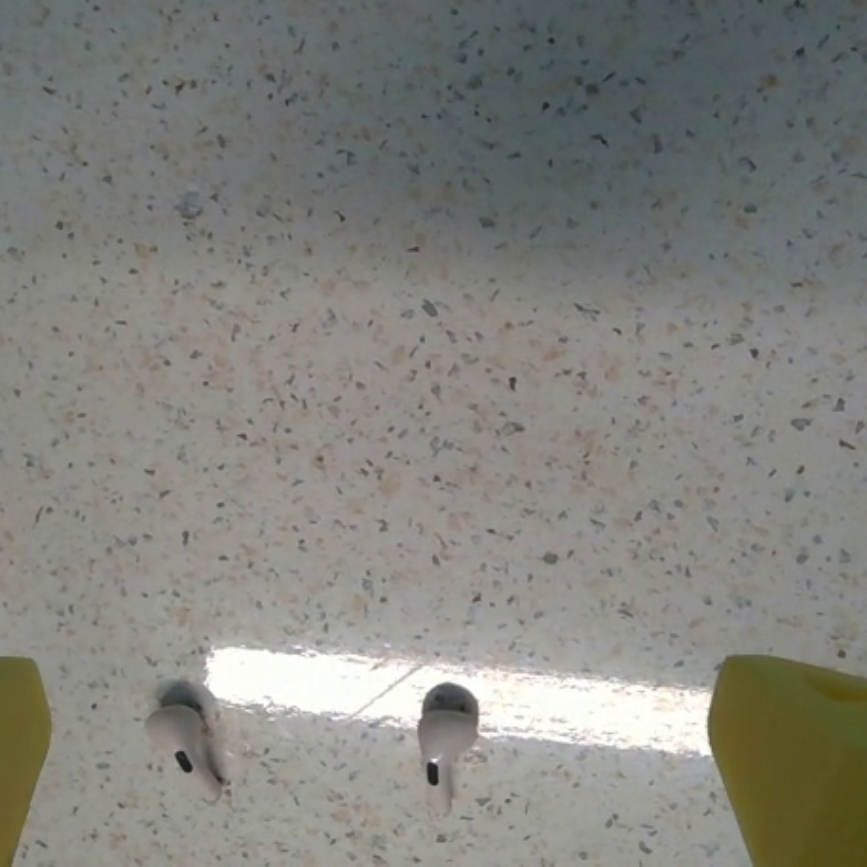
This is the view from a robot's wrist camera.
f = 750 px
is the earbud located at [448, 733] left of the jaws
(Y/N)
N
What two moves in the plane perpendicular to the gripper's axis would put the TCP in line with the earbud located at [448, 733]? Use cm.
right: 2.1, down: 9.5
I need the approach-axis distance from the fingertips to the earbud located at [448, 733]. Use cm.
7.6
